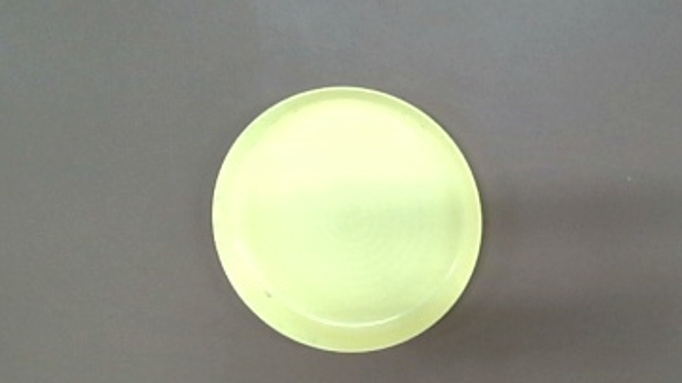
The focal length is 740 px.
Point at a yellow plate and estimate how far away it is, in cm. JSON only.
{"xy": [345, 198], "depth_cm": 51.3}
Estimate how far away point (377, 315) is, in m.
0.527
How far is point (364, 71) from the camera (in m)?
0.497
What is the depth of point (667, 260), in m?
0.509
